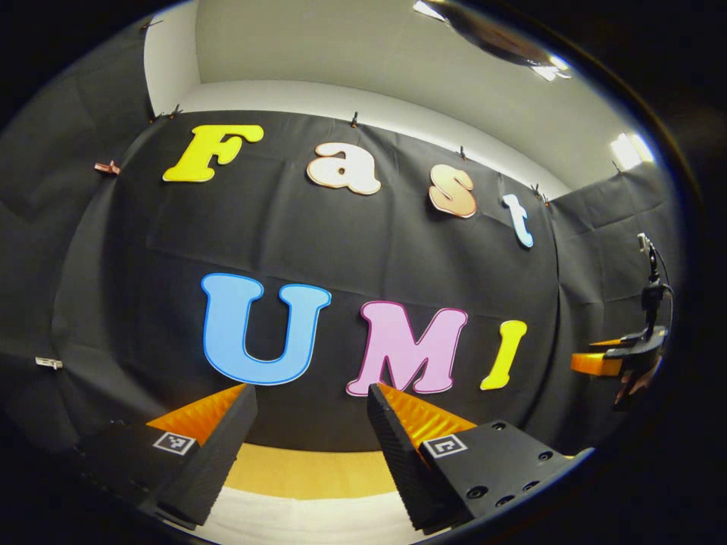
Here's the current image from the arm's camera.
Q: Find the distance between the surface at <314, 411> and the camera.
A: 55.1cm
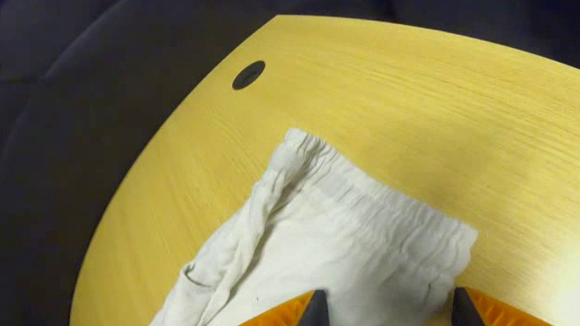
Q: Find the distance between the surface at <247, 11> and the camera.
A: 46.0cm
